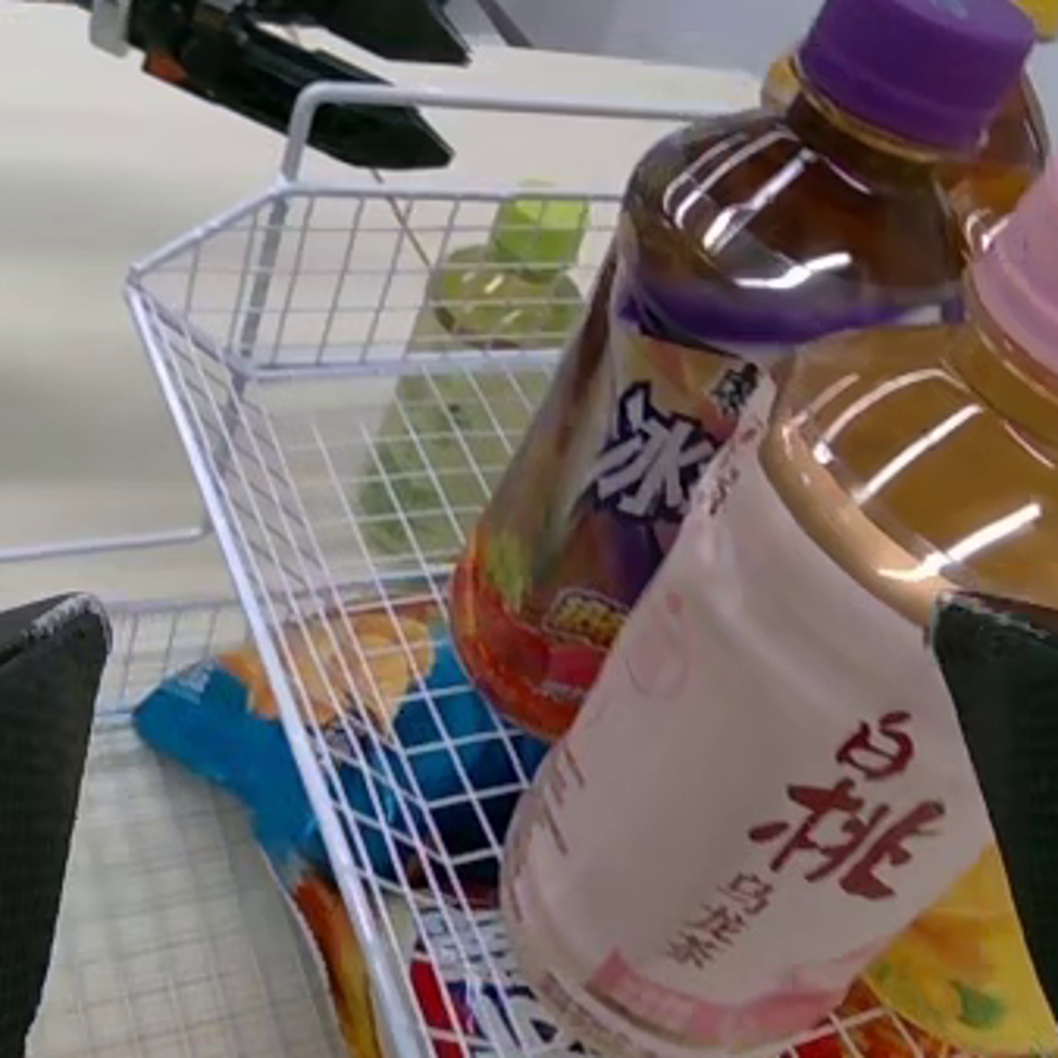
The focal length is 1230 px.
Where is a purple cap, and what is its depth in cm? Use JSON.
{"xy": [912, 45], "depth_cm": 16.9}
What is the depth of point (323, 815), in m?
0.20
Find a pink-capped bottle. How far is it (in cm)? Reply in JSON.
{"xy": [752, 809], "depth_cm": 16.2}
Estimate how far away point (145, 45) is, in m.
0.38
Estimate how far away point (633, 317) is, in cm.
20.2
